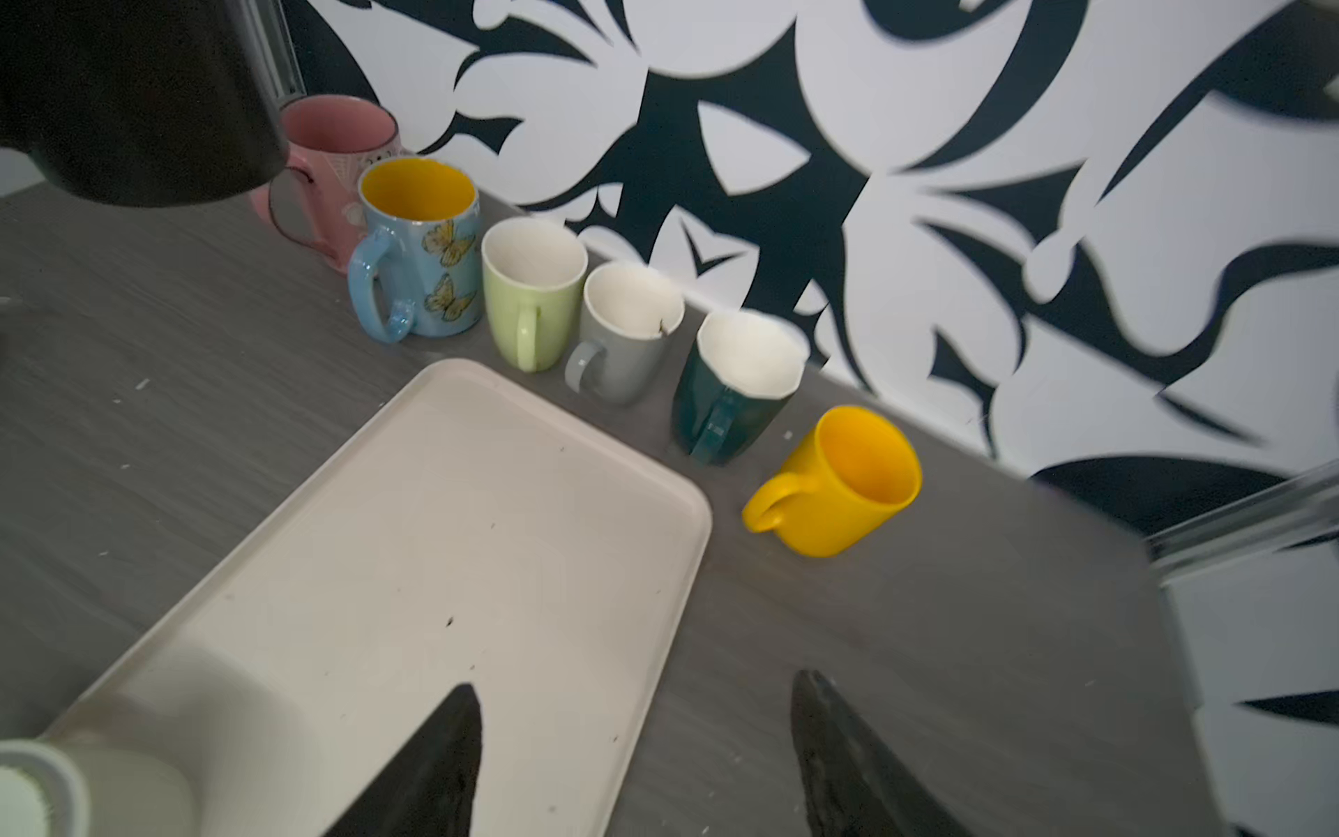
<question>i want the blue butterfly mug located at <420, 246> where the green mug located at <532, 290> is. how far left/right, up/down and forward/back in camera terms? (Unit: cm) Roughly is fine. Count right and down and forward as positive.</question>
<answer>[+8, +3, -1]</answer>
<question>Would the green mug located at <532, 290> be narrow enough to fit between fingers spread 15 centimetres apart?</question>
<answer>Yes</answer>
